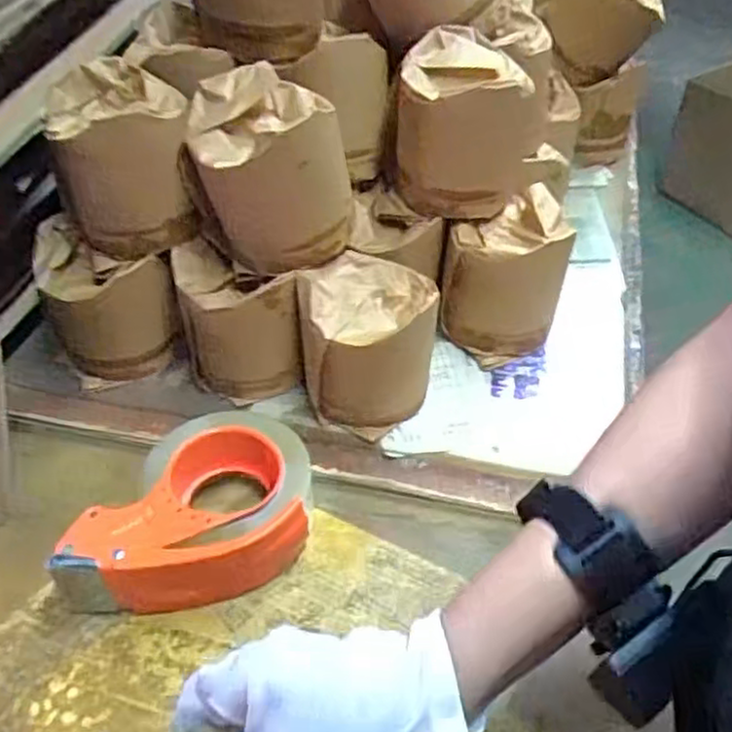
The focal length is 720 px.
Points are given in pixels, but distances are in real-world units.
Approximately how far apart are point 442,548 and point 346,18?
1.662 feet

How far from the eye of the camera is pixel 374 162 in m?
0.617

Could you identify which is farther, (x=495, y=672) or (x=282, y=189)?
(x=282, y=189)

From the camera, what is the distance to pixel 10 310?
0.624 meters

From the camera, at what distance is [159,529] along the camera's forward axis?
45.5cm

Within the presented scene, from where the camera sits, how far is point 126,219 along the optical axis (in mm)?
550

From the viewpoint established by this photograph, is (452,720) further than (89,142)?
No

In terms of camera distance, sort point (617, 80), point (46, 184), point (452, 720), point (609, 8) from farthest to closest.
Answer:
point (617, 80)
point (609, 8)
point (46, 184)
point (452, 720)

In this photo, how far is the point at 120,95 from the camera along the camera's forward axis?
55.0cm

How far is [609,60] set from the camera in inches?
30.98

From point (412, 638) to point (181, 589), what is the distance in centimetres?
20.2

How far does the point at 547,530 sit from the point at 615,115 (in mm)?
670

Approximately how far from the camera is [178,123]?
50.0cm

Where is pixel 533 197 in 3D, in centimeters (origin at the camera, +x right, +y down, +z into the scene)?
(13.8, -13.8, 59.1)

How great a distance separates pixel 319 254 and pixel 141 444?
208 millimetres

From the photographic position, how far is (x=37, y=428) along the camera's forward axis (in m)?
0.592

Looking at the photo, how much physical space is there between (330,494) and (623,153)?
611mm

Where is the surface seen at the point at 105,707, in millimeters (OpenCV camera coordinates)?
(-157, 205, 434)

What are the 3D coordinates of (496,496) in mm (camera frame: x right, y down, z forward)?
(97, 97, 532)

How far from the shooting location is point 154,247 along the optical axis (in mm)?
559

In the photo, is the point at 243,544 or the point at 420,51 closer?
the point at 243,544

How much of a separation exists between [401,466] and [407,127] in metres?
0.333

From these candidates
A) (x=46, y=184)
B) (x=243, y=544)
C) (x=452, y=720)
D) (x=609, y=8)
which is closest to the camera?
(x=452, y=720)
